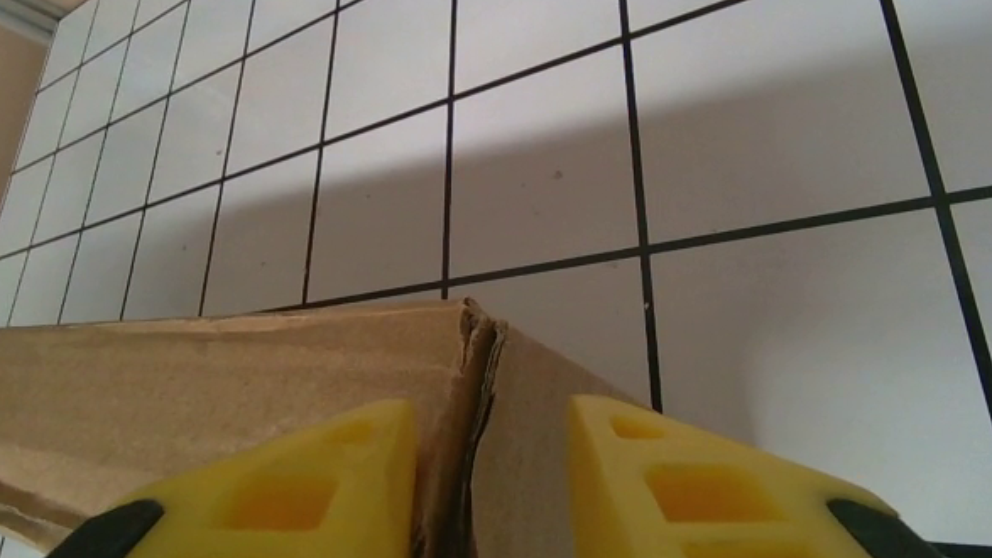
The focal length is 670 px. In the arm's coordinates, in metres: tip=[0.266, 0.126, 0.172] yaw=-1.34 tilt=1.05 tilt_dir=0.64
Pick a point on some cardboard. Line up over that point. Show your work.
Cardboard: at (59, 418)
Where the gripper would land: (492, 434)
Gap right in the image ≈ -0.157 m
Gap up in the image ≈ 0.016 m
Image right, in the arm's axes = (cos(yaw), sin(yaw)) = (cos(-1.34), sin(-1.34)) = (0.229, -0.973)
Image up, in the arm's axes = (-sin(yaw), cos(yaw)) = (0.973, 0.229)
Move = gap right · image right + gap up · image up = -0.157 · (0.229, -0.973) + 0.016 · (0.973, 0.229) = (-0.020, 0.156) m
New position = tip + move = (0.266, 0.126) + (-0.020, 0.156) = (0.246, 0.282) m
Distance to move = √((-0.020)² + 0.156²) = 0.157 m
Lined up already (within 0.02 m)? 0.157 ≥ 0.02, so no
